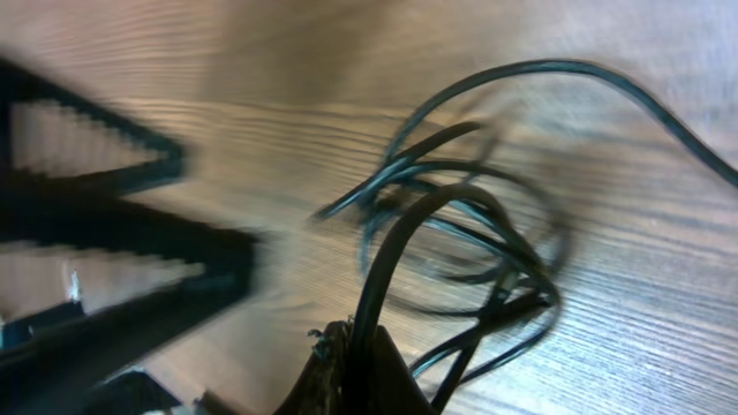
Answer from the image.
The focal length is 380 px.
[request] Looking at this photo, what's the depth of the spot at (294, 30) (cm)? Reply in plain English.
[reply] The camera is 26.0 centimetres from the spot at (294, 30).
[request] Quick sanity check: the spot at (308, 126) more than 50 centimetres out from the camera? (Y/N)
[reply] N.
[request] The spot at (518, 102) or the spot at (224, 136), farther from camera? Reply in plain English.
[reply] Looks like the spot at (224, 136).
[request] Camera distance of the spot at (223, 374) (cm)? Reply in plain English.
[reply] Looks like 44.3 centimetres.
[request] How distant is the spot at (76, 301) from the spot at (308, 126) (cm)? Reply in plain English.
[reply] ~69.8 centimetres
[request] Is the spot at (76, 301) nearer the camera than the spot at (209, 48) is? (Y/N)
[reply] N.
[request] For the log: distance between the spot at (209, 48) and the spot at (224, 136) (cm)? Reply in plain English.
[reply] It comes to 7.4 centimetres.
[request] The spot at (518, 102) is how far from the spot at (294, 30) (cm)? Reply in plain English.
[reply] ~16.1 centimetres
